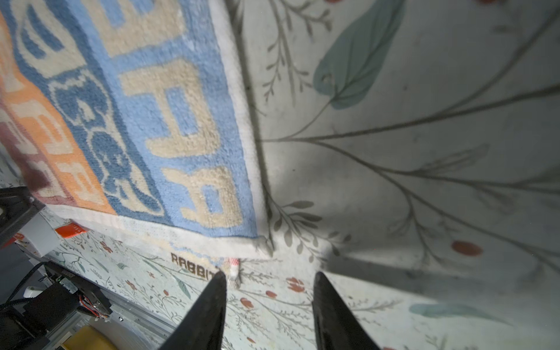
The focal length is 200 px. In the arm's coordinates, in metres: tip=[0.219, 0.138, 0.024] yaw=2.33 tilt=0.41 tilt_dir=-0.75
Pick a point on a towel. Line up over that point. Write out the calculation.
Towel: pixel (151, 121)
Going straight down, the gripper lands at: (280, 254)
Gap right in the image ≈ -0.062 m
Gap up in the image ≈ 0.066 m
Image right, in the arm's axes = (cos(yaw), sin(yaw)) = (cos(2.33), sin(2.33)) = (-0.688, 0.725)
Image up, in the arm's axes = (-sin(yaw), cos(yaw)) = (-0.725, -0.688)
Move = gap right × image right + gap up × image up = -0.062 × (-0.688, 0.725) + 0.066 × (-0.725, -0.688) = (-0.005, -0.090) m
New position = tip + move = (0.219, 0.138) + (-0.005, -0.090) = (0.214, 0.048) m
Length of the move = √((-0.005)² + (-0.090)²) = 0.090 m
Lined up to begin with (within 0.02 m)? 0.090 ≥ 0.02, so no
